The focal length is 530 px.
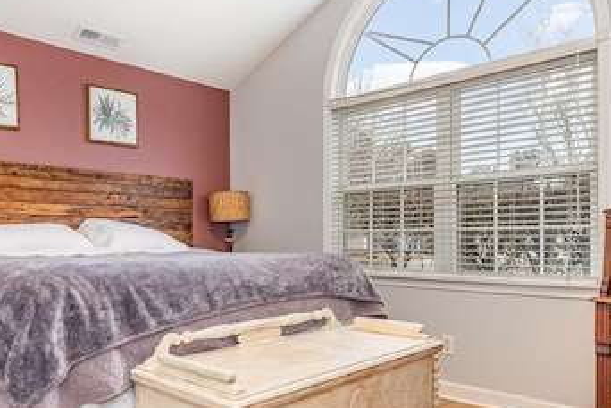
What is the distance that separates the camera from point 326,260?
2.75 metres

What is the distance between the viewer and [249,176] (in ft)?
15.3

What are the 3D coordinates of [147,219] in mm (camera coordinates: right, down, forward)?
(-1275, 126, 4099)

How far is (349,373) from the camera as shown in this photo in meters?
1.74

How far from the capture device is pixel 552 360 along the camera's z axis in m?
3.03

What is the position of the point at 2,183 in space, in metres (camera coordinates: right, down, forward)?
(-1.99, -0.13, 3.28)

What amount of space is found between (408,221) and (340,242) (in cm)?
57

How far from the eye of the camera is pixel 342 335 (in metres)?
2.24

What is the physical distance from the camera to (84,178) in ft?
12.2

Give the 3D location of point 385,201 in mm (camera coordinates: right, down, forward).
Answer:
(550, -8, 3861)

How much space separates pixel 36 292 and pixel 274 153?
10.2 feet

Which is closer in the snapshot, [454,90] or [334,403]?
[334,403]

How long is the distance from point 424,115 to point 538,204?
0.95 metres

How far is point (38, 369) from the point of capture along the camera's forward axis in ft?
4.75

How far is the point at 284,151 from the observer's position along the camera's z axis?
4413mm

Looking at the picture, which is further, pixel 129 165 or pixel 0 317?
pixel 129 165

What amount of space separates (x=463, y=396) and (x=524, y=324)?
1.97 feet

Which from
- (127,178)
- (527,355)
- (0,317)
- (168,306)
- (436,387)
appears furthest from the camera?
(127,178)

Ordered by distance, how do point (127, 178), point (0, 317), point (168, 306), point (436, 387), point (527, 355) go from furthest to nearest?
point (127, 178), point (527, 355), point (436, 387), point (168, 306), point (0, 317)

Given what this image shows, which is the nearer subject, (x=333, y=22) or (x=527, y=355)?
(x=527, y=355)

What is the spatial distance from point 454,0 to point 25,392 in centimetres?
340

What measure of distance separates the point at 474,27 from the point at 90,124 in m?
2.70

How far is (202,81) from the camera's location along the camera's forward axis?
181 inches
